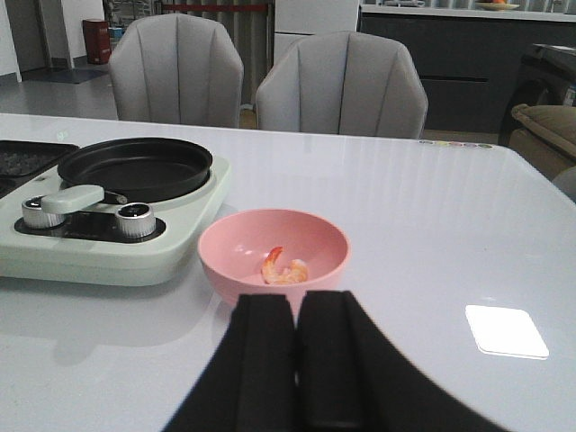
[request] Less than 3100 millimeters between the lens and pixel (281,101)? Answer yes or no.
[reply] Yes
[request] farther from camera: pixel (329,98) or pixel (277,404)?
[reply] pixel (329,98)
[request] Find the distance between pixel (387,157) and the camera. Answer in mm. Just the number.
[reply] 779
[request] how far away is pixel (421,91) from the camera in this shot
Answer in mm. Just the number.
[reply] 1181
[request] Compute the depth of pixel (367,413) in camera coordinates. Answer in mm. Just the number.
[reply] 74
[request] Estimate how far pixel (329,98) lies from pixel (367,413) in the physical scene. Answer in mm. Just the number.
[reply] 1301
